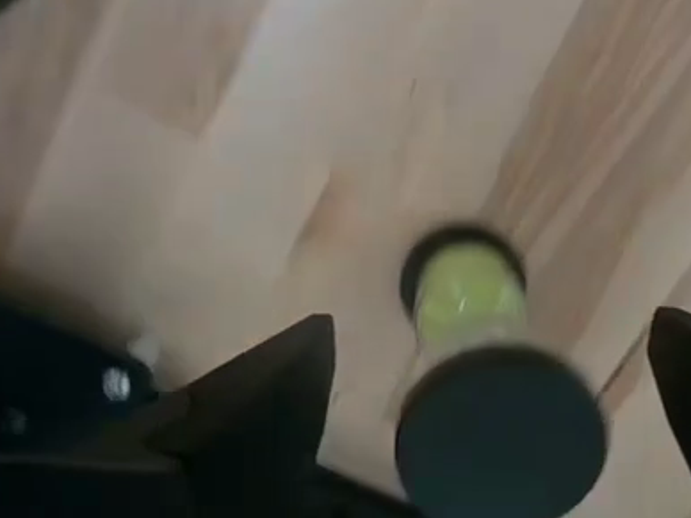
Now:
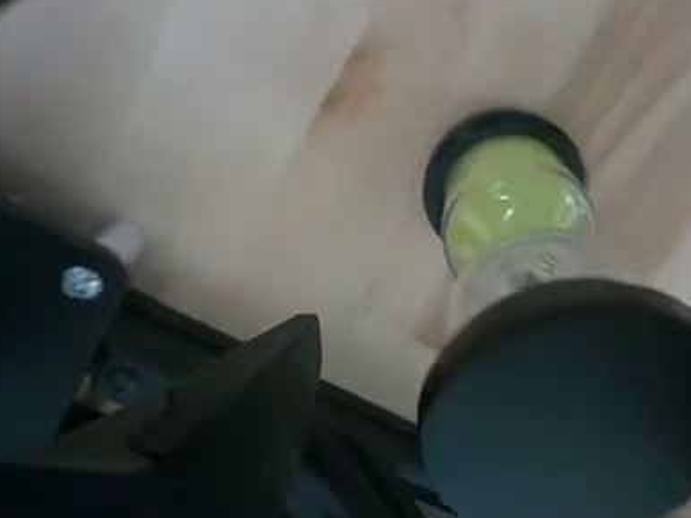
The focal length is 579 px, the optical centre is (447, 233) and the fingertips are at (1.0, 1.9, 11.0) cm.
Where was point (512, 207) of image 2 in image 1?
[464, 299]
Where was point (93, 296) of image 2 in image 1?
[125, 396]
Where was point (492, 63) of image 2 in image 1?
[427, 193]
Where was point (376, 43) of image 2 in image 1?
[340, 186]
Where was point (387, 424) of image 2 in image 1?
[374, 499]
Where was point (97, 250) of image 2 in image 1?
[127, 357]
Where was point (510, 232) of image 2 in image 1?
[463, 319]
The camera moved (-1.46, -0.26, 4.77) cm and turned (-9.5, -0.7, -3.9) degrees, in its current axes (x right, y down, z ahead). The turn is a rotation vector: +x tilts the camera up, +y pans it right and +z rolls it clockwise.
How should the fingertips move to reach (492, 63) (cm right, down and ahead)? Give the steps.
Same point in image 1: (427, 193)
Lens distortion: small
With the camera's turn undone = (427, 193) rotated by (9.5, 0.7, 3.9) degrees = (440, 94)
Shift in x = 440 − 492 = -52 px
Pixels from centre = 440 − 447 = -7 px
Depth = (focal length × move right − pixels from centre × move ahead) ÷ shift = (579 × (-1.46) − (-7) × 4.77) ÷ (-52) = (-845.34 − (-33.39)) ÷ (-52) = -811.95 ÷ (-52) = 15.6 cm
Right of the camera = (x − centre x) × depth ÷ focal length = (492 − 447) × 15.6 ÷ 579 = 1.2 cm
Down from the camera = (y − centre y) × depth ÷ focal length = (63 − 233) × 15.6 ÷ 579 = -4.6 cm
From the fingertips = (right, down, depth) − fingertips = (1.2, -4.6, 15.6) − (1.0, 1.9, 11.0) = (0.2, -6.5, 4.6) cm
Between the fingers? no
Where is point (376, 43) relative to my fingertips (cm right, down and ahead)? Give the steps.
Same point in image 1: (340, 186)
Lens distortion: small
With the camera's turn undone = (340, 186) rotated by (9.5, 0.7, 3.9) degrees = (351, 80)
Shift in y = 80 − 43 = 37 px
Pixels from centre = 80 − 233 = -153 px
Depth = (focal length × move down − pixels from centre × move ahead) ÷ shift = (579 × (-0.26) − (-153) × 4.77) ÷ 37 = (-150.54 − (-729.81)) ÷ 37 = 579.27 ÷ 37 = 15.7 cm
Right of the camera = (x − centre x) × depth ÷ focal length = (376 − 447) × 15.7 ÷ 579 = -1.9 cm
Down from the camera = (y − centre y) × depth ÷ focal length = (43 − 233) × 15.7 ÷ 579 = -5.2 cm
From the fingertips = (right, down, depth) − fingertips = (-1.9, -5.2, 15.7) − (1.0, 1.9, 11.0) = (-2.9, -7.1, 4.7) cm
Between the fingers? no
